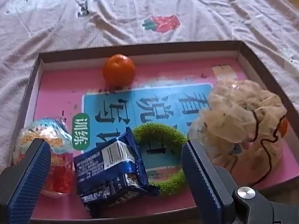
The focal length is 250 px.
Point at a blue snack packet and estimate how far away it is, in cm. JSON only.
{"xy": [110, 171], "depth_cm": 18.6}
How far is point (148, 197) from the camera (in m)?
0.20
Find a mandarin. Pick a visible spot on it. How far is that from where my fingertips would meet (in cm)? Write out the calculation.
Where the fingertips would meet: at (117, 143), depth ≈ 13.1 cm
Mandarin: at (119, 69), depth ≈ 30.3 cm
Ahead = object depth − fingertip depth = 30.3 − 13.1 = 17.2 cm
Right of the fingertips ≈ 0.1 cm
Down from the fingertips ≈ -4.6 cm
Straight-line distance = √(ahead² + right² + down²) = √(17.2² + 0.1² + (-4.6)²) = 17.8 cm
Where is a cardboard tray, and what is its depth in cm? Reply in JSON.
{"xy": [297, 132], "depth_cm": 22.6}
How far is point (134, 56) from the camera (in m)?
0.35
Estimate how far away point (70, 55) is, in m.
0.34
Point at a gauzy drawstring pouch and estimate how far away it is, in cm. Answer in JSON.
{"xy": [244, 125], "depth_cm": 17.3}
